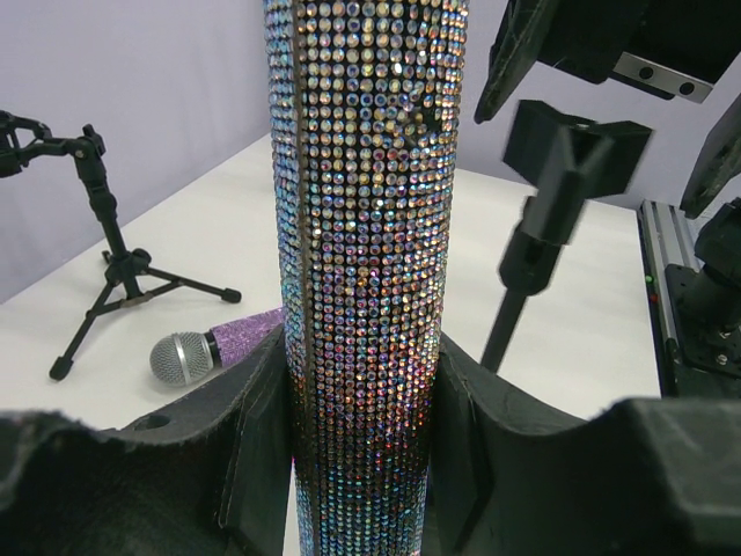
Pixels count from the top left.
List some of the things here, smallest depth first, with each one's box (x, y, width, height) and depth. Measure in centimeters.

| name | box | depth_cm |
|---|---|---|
| purple glitter microphone | [149, 308, 134, 78] | 40.8 |
| black tripod stand | [0, 111, 241, 270] | 46.5 |

